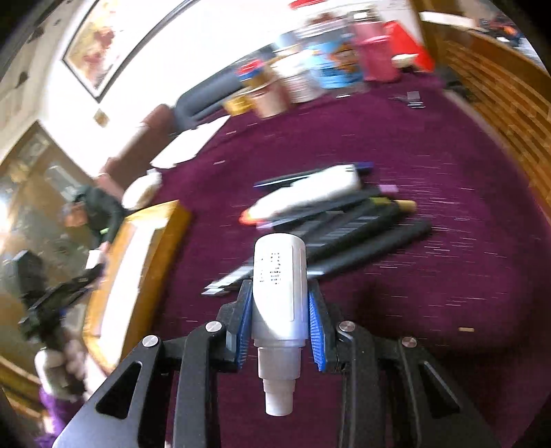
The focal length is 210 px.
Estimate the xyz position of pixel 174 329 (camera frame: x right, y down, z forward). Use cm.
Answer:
(-13.6, 12.8, 23.8)

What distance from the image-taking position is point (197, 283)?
265mm

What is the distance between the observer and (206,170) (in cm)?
43.1

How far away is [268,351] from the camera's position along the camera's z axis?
0.09 meters

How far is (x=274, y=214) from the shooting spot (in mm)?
242

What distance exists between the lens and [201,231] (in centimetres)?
32.0

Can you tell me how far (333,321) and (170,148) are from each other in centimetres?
81.9

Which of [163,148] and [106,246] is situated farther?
[163,148]

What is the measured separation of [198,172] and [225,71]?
4.351 ft

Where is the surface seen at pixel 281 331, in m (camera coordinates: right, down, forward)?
(0.002, 0.044, 0.089)

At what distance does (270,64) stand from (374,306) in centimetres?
49.9

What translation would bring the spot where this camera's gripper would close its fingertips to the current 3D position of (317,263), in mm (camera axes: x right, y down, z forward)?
(36, -9, 62)

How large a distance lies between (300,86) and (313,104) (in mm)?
51

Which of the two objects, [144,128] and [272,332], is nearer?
[272,332]

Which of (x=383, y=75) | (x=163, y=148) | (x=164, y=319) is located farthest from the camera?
(x=163, y=148)

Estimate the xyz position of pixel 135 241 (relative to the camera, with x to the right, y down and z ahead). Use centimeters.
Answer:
(-33.8, 1.9, 42.4)

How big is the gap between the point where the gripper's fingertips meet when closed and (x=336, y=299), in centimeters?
7.3

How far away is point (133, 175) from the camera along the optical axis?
125.7 centimetres

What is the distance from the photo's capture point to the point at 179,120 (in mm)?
1467

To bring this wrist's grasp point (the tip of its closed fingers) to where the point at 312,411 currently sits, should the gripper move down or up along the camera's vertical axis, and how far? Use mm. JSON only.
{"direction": "down", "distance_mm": 111}

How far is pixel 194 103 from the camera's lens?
1364 mm

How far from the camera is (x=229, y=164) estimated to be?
1.302 ft

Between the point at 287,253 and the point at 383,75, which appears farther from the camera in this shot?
the point at 383,75

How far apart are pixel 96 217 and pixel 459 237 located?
1954mm

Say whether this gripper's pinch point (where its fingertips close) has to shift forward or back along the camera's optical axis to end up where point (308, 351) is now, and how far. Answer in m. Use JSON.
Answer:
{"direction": "forward", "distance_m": 0.032}

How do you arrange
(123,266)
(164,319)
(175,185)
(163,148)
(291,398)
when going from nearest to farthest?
(291,398), (164,319), (123,266), (175,185), (163,148)

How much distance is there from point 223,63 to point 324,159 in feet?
5.52
